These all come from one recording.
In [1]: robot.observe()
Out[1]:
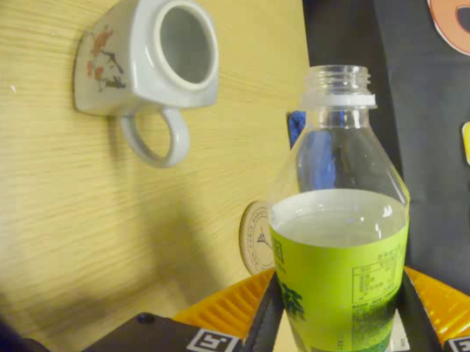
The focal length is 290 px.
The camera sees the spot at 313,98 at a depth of 10.3 cm.
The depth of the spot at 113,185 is 17.8 cm.
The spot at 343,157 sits 9.7 cm from the camera.
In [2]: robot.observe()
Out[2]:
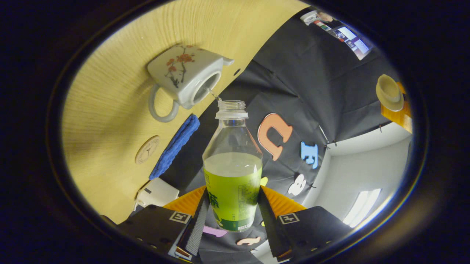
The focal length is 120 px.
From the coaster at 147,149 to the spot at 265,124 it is 76.0 cm.
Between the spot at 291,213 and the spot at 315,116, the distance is 136.4 cm.
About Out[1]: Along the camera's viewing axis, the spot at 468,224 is 46.7 cm out.
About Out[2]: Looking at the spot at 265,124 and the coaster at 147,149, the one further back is the spot at 265,124.
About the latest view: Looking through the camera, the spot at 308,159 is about 107.6 cm away.
